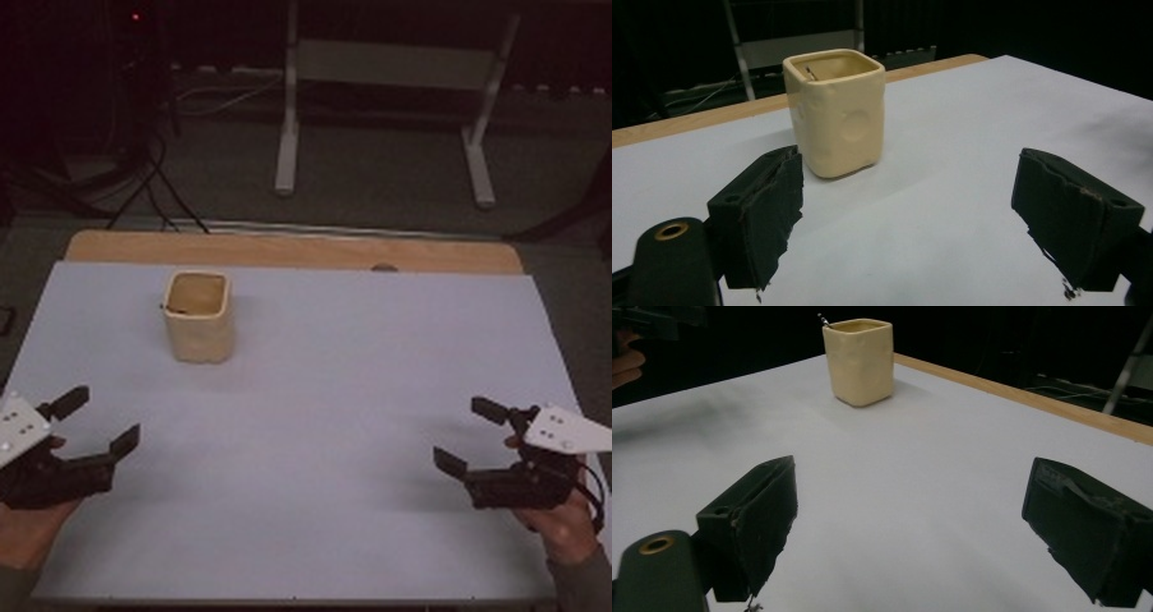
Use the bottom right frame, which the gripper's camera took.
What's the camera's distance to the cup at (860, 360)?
37.9 cm, roughly.

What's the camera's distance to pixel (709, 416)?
43.1 cm, roughly.

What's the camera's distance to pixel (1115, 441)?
32.9 cm, roughly.

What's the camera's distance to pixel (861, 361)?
38.1 cm, roughly.

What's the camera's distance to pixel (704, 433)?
38.8 cm, roughly.

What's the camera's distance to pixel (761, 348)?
70.2 cm, roughly.

